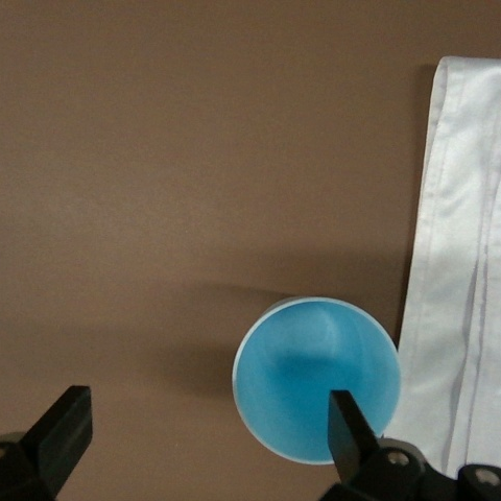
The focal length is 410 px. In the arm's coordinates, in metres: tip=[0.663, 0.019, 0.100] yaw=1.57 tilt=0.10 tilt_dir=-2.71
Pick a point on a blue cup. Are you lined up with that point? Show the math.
Blue cup: at (310, 347)
Where the gripper would land: (227, 350)
Offset right in the image ~ 0.054 m
Offset up in the image ~ 0.002 m
Image right, in the arm's axes = (cos(yaw), sin(yaw)) = (cos(1.57), sin(1.57)) = (0.001, 1.000)
Image up, in the arm's axes = (-sin(yaw), cos(yaw)) = (-1.000, 0.001)
Move = offset right * image right + offset up * image up = 0.054 * (0.001, 1.000) + 0.002 * (-1.000, 0.001) = (-0.002, 0.054) m
Goal = tip + move = (0.663, 0.019) + (-0.002, 0.054) = (0.661, 0.073) m
Distance to move = sqrt((-0.002)**2 + 0.054**2) = 0.054 m
Lined up (within 0.02 m)? 0.054 >= 0.02, so no
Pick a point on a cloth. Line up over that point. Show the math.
Cloth: at (484, 336)
Where the gripper would land: (227, 350)
Offset right in the image ~ 0.165 m
Offset up in the image ~ 0.008 m
Image right, in the arm's axes = (cos(yaw), sin(yaw)) = (cos(1.57), sin(1.57)) = (0.001, 1.000)
Image up, in the arm's axes = (-sin(yaw), cos(yaw)) = (-1.000, 0.001)
Move = offset right * image right + offset up * image up = 0.165 * (0.001, 1.000) + 0.008 * (-1.000, 0.001) = (-0.008, 0.165) m
Goal = tip + move = (0.663, 0.019) + (-0.008, 0.165) = (0.655, 0.184) m
Distance to move = sqrt((-0.008)**2 + 0.165**2) = 0.165 m
Lined up before moving (within 0.02 m)? 0.165 >= 0.02, so no
